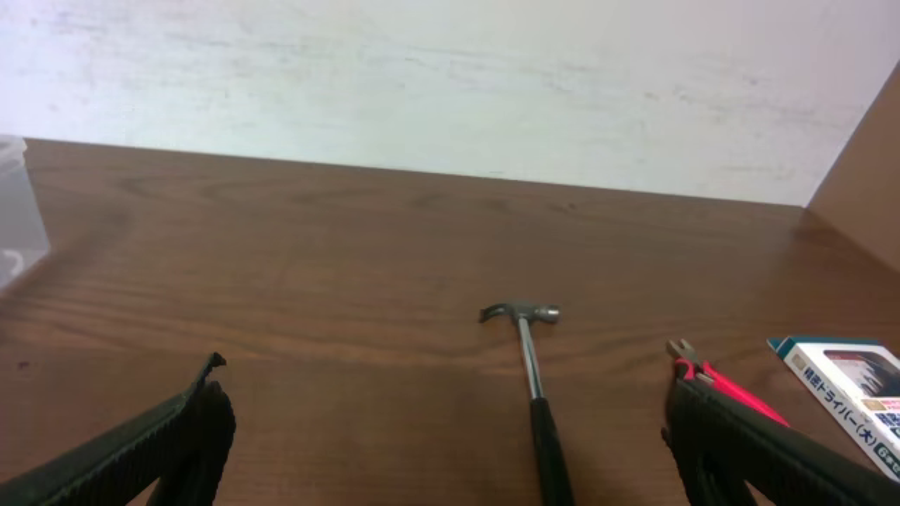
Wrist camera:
How far is the hammer at (535, 380) displaced sideways from the gripper fingers? 2.4 inches to the right, approximately.
Forward distance along the approach axis, fingertips to the hammer at (535, 380)? Close to 7.2 inches.
